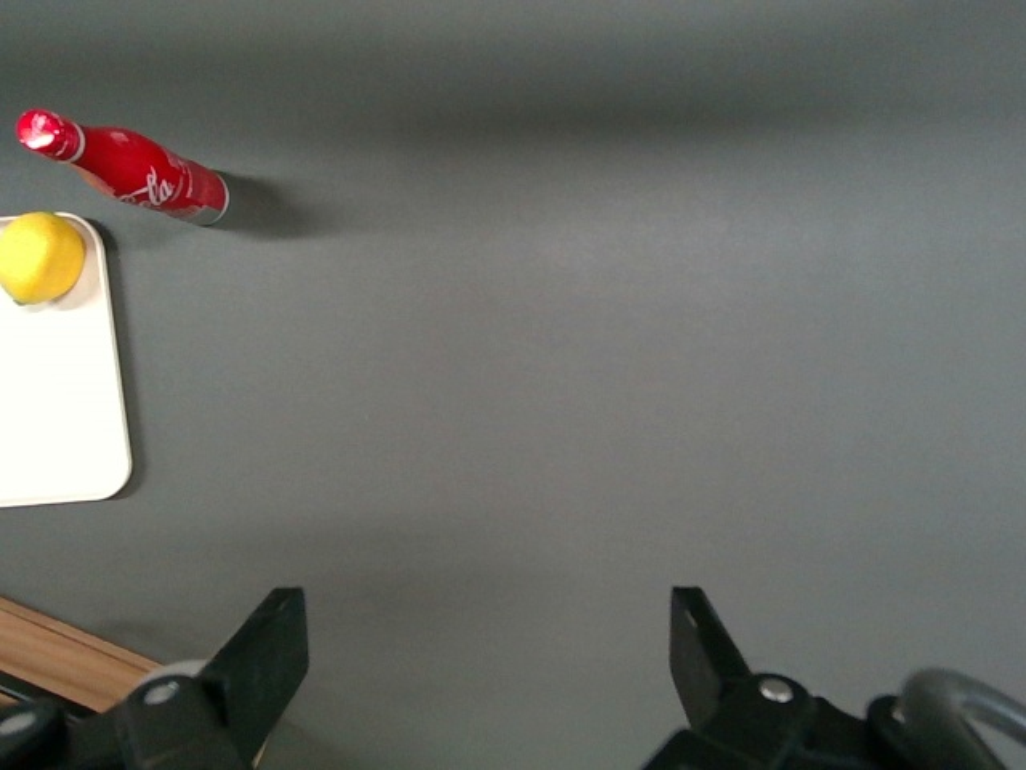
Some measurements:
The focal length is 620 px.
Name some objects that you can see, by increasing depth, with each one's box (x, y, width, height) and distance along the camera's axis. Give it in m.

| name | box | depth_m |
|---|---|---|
| red bottle | [16, 109, 213, 117] | 0.439 |
| yellow lemon | [0, 212, 85, 93] | 0.528 |
| brown wooden board | [0, 598, 159, 113] | 0.566 |
| white cutting board | [0, 213, 131, 294] | 0.580 |

